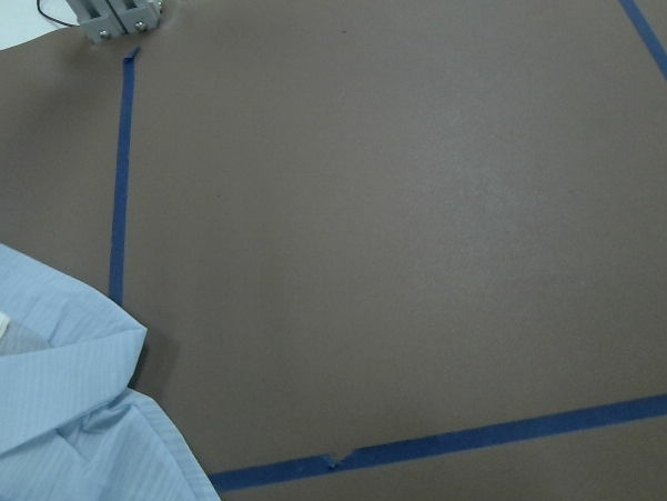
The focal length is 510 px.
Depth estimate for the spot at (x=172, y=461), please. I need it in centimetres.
28.0 cm.

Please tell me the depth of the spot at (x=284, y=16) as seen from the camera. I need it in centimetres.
44.1 cm.

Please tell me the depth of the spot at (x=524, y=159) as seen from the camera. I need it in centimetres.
33.9 cm.

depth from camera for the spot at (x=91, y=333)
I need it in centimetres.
32.9 cm.

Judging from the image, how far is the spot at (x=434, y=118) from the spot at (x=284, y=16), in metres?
0.173 m.

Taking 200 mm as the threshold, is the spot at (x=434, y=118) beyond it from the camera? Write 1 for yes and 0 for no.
1

